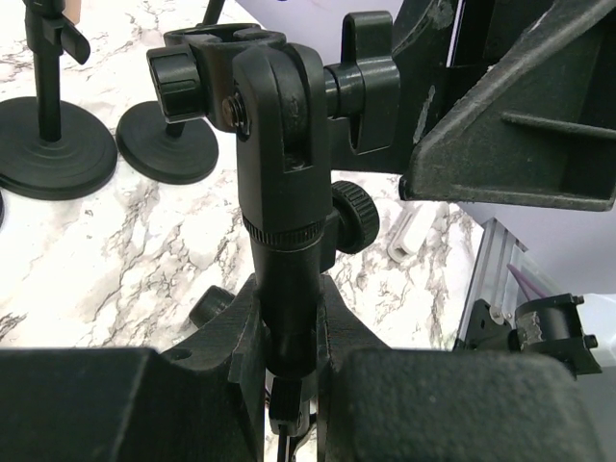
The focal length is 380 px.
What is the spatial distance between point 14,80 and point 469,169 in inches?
18.04

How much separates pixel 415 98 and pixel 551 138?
57mm

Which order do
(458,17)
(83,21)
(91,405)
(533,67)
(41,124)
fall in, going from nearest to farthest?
(91,405)
(533,67)
(458,17)
(41,124)
(83,21)

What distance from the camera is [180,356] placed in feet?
0.24

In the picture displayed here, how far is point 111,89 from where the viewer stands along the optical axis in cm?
42.7

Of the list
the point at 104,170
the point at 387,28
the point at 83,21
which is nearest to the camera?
the point at 387,28

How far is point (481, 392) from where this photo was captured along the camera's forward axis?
0.03 m

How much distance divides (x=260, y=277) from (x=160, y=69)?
0.06 meters

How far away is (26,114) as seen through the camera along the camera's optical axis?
344 mm

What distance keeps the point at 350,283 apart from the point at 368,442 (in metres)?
0.44

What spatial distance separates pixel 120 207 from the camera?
1.201 ft

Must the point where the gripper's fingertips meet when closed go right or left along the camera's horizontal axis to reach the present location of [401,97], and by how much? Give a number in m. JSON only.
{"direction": "right", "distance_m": 0.044}

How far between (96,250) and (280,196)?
0.32 meters

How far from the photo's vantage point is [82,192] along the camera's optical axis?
0.35m

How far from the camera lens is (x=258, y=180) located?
0.08 m

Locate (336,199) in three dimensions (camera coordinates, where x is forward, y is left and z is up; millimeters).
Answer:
(106, -7, 10)

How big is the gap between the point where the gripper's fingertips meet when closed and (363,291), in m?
0.33

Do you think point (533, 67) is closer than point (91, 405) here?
No

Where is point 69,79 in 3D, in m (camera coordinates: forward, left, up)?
(0.407, 0.264, 0.171)

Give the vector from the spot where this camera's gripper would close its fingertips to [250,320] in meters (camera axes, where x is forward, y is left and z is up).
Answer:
(-0.052, 0.009, -0.003)

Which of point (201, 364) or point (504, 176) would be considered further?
point (504, 176)

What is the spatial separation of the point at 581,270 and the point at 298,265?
768 millimetres

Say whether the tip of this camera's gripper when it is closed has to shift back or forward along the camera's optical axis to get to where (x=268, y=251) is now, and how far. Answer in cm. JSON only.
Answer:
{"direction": "back", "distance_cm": 5.8}

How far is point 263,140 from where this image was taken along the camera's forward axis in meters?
0.07

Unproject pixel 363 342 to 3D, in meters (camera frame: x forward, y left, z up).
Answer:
(0.083, -0.011, -0.023)

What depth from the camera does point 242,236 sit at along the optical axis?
420mm

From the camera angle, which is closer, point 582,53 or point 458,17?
point 582,53
